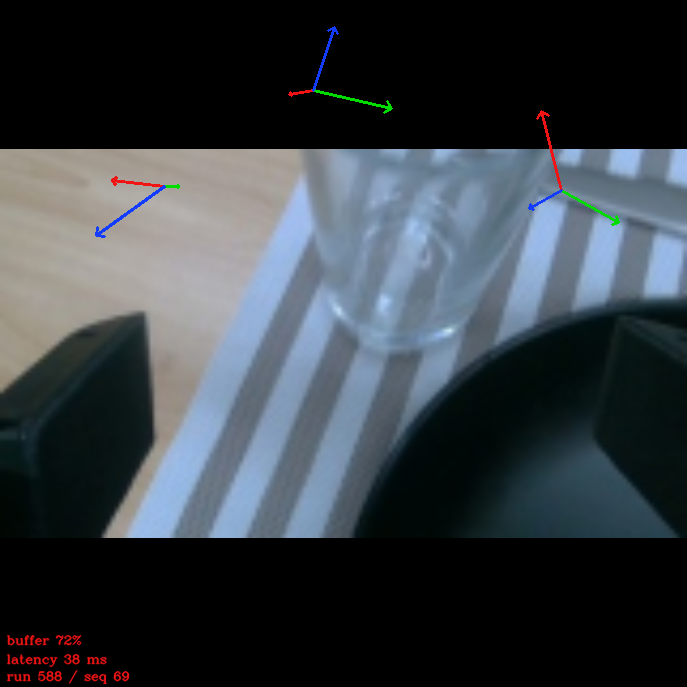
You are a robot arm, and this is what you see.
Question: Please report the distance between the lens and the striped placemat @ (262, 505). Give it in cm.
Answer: 19.0

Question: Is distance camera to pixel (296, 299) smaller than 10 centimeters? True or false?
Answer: false

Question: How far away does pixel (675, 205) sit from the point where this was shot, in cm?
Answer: 22.2

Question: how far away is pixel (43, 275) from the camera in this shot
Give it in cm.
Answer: 22.3

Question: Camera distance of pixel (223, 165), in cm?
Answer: 23.9

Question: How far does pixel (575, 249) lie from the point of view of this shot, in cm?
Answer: 21.9

